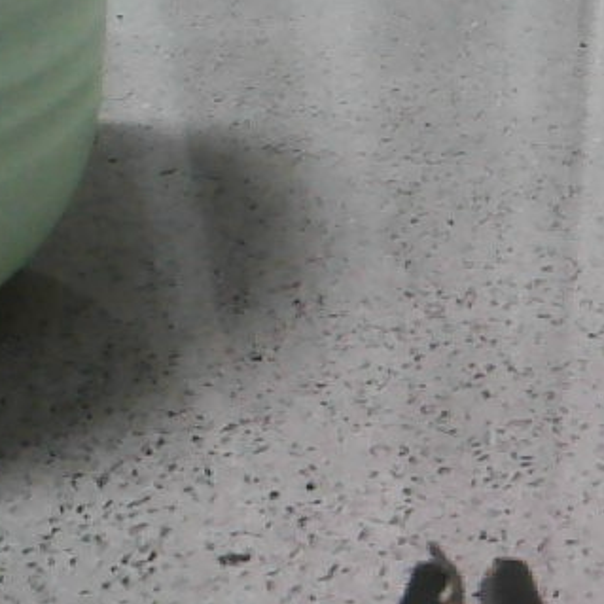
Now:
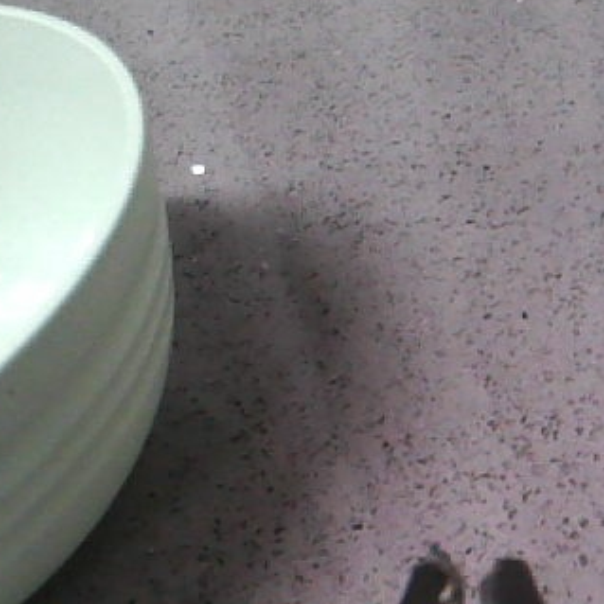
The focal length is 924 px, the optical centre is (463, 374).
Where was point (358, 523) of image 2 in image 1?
[258, 356]
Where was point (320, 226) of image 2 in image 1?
[260, 150]
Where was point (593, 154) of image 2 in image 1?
[530, 123]
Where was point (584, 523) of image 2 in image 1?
[490, 368]
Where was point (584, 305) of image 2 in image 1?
[509, 219]
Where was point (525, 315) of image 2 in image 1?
[451, 222]
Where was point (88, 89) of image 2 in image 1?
out of view
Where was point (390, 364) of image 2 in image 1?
[312, 247]
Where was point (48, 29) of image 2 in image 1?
out of view
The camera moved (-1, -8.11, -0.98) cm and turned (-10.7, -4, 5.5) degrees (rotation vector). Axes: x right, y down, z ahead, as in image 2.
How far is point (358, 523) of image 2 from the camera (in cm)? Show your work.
Match in image 1: (258, 356)
Lens distortion: small
Without the rotation = (258, 356) rotated by (10.7, 4, -5.5) degrees = (312, 199)
Parallax in y = 199 - 523 = -324 px
Pixels from centre = 199 - 374 = -175 px
Depth = (focal length * move down - pixels from centre * move ahead) / parallax = (924 * (-8.11) - (-175) * (-0.98)) / (-324) = (-7493.64 - 171.5) / (-324) = -7665.14 / (-324) = 23.7 cm
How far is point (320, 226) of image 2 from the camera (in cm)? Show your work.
Match in image 1: (260, 150)
Lens distortion: small
Without the rotation = (260, 150) rotated by (10.7, 4, -5.5) degrees = (286, -20)
Parallax in y = -20 - 226 = -246 px
Pixels from centre = -20 - 374 = -394 px
Depth = (focal length * move down - pixels from centre * move ahead) / parallax = (924 * (-8.11) - (-394) * (-0.98)) / (-246) = (-7493.64 - 386.12) / (-246) = -7879.76 / (-246) = 32.0 cm
